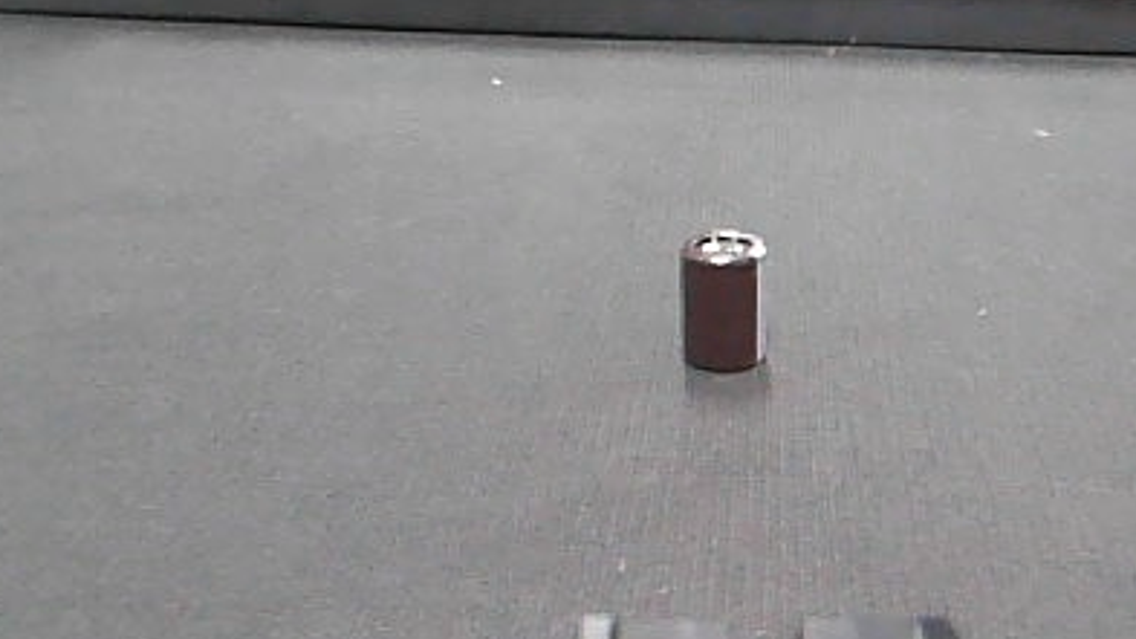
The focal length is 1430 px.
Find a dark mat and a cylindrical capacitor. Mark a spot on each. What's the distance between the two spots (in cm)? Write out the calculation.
Dark mat: pixel (278, 440), depth ≈ 44.2 cm
Cylindrical capacitor: pixel (724, 302), depth ≈ 49.7 cm
Gap across the image ≈ 14.3 cm
Depth gap = 49.7 − 44.2 = 5.5 cm
Total distance = √(gap across the image² + depth gap²) = √(14.3² + 5.5²) = 15.3 cm
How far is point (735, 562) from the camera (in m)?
0.398
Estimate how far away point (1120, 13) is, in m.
0.926
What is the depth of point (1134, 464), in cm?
45.6
